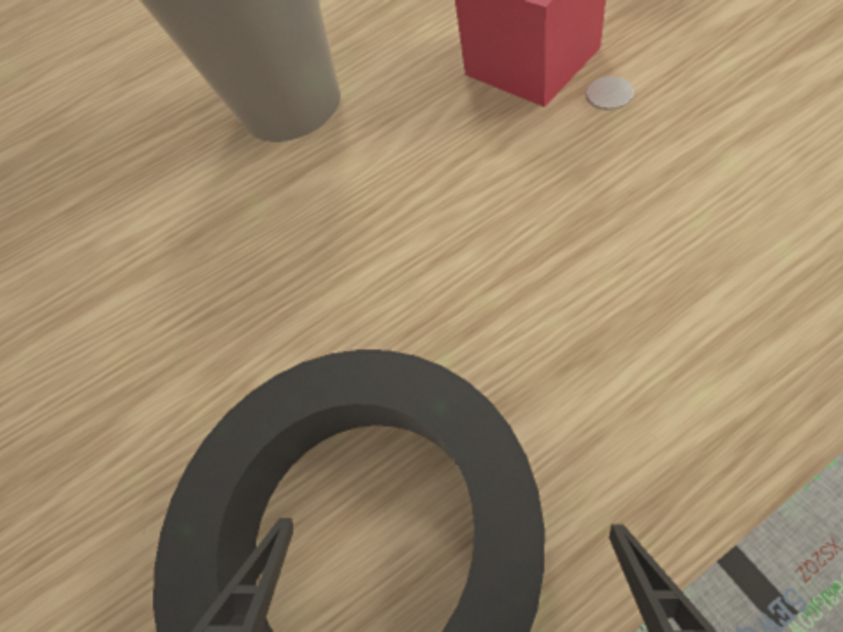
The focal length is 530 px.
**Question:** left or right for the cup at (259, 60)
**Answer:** left

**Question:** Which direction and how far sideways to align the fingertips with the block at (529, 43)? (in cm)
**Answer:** right by 4cm

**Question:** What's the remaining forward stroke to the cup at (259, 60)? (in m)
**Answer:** 0.15m

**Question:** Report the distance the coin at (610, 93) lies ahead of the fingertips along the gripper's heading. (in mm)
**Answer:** 161mm

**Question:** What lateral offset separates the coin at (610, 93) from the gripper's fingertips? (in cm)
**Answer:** right by 8cm

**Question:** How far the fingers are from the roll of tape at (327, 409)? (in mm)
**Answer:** 61mm

